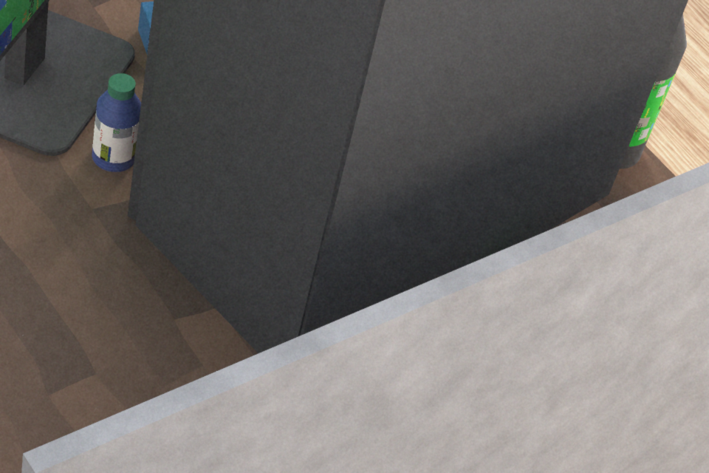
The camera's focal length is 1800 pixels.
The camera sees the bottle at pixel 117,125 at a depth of 2.0 m.
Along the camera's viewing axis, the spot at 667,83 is 2.1 m out.
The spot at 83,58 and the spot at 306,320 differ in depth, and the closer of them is the spot at 306,320.
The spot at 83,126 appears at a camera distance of 2.1 m.
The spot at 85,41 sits 2.2 m from the camera.
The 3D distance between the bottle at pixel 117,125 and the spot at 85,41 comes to 0.2 m.
